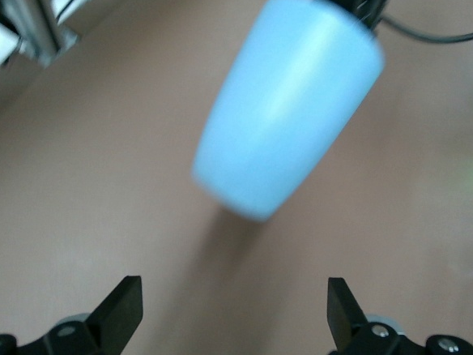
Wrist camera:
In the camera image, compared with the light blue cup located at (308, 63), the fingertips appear lower.
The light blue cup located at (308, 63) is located 135 millimetres from the end effector's fingertips.
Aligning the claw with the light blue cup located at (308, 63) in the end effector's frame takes 43 millimetres right and 121 millimetres up.
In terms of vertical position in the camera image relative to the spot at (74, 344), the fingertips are further up.
